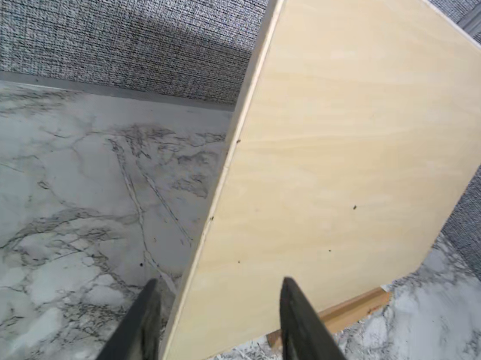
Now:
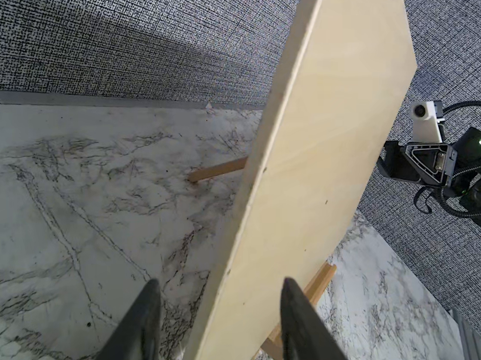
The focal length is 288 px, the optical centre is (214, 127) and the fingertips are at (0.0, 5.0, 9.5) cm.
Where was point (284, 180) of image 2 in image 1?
[271, 160]
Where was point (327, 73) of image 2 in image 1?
[308, 73]
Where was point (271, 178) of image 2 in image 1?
[249, 152]
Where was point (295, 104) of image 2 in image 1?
[267, 93]
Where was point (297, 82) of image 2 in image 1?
[263, 76]
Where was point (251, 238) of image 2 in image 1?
[235, 198]
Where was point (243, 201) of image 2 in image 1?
[222, 163]
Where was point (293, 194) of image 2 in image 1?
[291, 179]
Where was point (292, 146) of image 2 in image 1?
[275, 130]
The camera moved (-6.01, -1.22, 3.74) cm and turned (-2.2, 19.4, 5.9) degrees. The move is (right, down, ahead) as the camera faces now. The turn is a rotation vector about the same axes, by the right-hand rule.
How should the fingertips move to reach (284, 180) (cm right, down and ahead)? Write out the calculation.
Match in image 1: (271, 160)
Lens distortion: small
Without the rotation = (271, 160) rotated by (2.2, -19.4, -5.9) degrees = (175, 148)
Disparity in x = 175 - 284 = -109 px
Pixels from centre = 175 - 214 = -39 px
Depth = (focal length · move right - pixels from centre · move ahead) / disparity = (288 · (-6.01) - (-39) · 3.74) / (-109) = (-1730.88 - (-145.86)) / (-109) = -1585.02 / (-109) = 14.5 cm
Right of the camera ≈ 3.5 cm
Down from the camera ≈ 2.5 cm
Offset = (right, down, depth) - fingertips = (3.5, 2.5, 14.5) - (0.0, 5.0, 9.5) = (3.5, -2.5, 5.0) cm
Between the fingers? no
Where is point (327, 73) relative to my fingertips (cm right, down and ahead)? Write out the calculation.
Match in image 1: (308, 73)
Lens distortion: small
Without the rotation = (308, 73) rotated by (2.2, -19.4, -5.9) degrees = (202, 60)
Disparity in x = 202 - 327 = -125 px
Pixels from centre = 202 - 214 = -12 px
Depth = (focal length · move right - pixels from centre · move ahead) / disparity = (288 · (-6.01) - (-12) · 3.74) / (-125) = (-1730.88 - (-44.88)) / (-125) = -1686 / (-125) = 13.5 cm
Right of the camera = (x - centre x) · depth / focal length = (327 - 214) · 13.5 / 288 = 5.3 cm
Down from the camera = (y - centre y) · depth / focal length = (73 - 127) · 13.5 / 288 = -2.5 cm
Offset = (right, down, depth) - fingertips = (5.3, -2.5, 13.5) - (0.0, 5.0, 9.5) = (5.3, -7.5, 4.0) cm
Between the fingers? no
